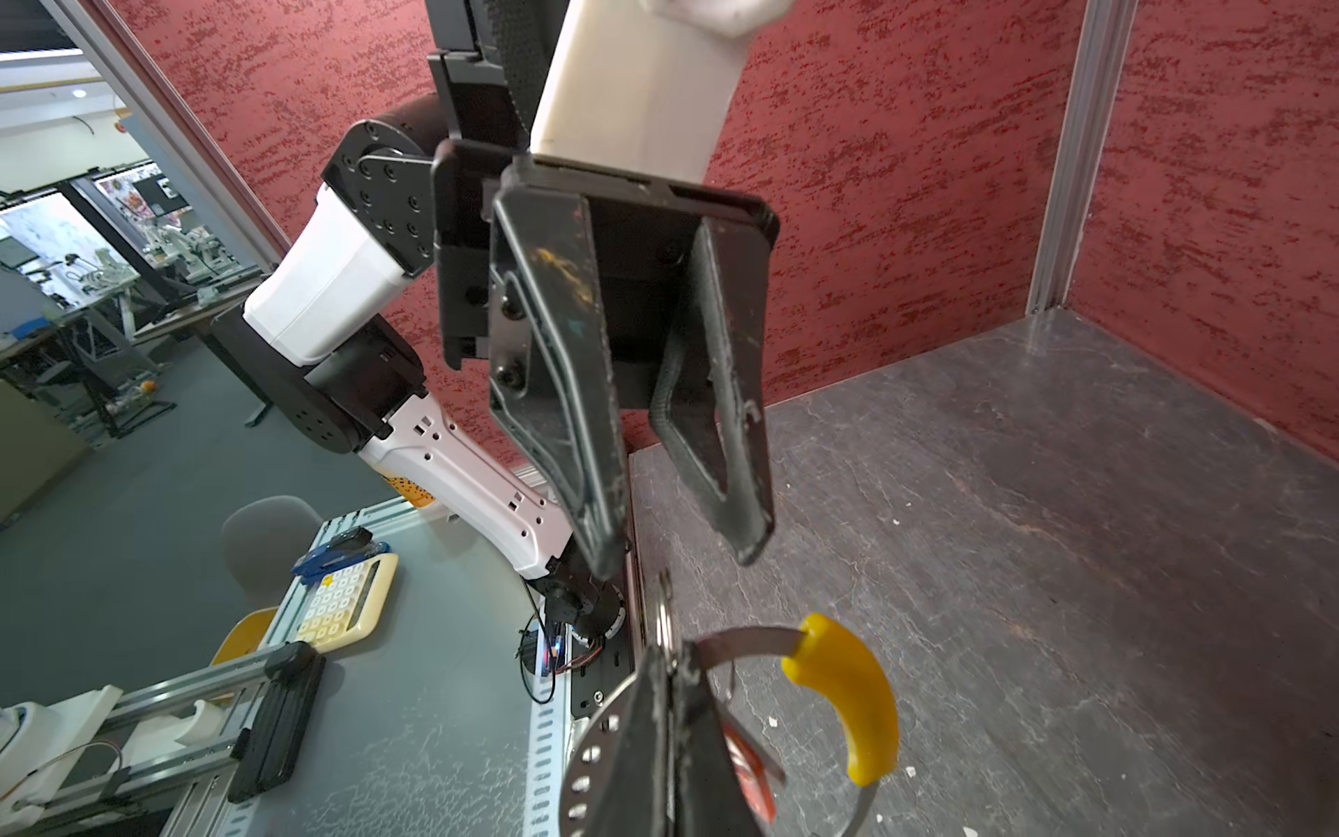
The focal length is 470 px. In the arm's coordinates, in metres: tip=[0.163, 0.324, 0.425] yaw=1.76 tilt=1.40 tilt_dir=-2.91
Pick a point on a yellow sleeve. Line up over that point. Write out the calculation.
Yellow sleeve: pixel (855, 696)
Going straight down, the gripper lands: below the image
Error right in the image ~ 0.042 m
Error up in the image ~ 0.012 m
Image right, in the arm's axes = (cos(yaw), sin(yaw)) = (cos(1.76), sin(1.76)) = (-0.188, 0.982)
Image up, in the arm's axes = (-sin(yaw), cos(yaw)) = (-0.982, -0.188)
Move = error right * image right + error up * image up = 0.042 * (-0.188, 0.982) + 0.012 * (-0.982, -0.188) = (-0.020, 0.039) m
Goal = tip + move = (0.163, 0.324) + (-0.020, 0.039) = (0.143, 0.363) m
Length of the move = sqrt((-0.020)**2 + 0.039**2) = 0.044 m
Lined up before the move (within 0.02 m)? 0.044 >= 0.02, so no
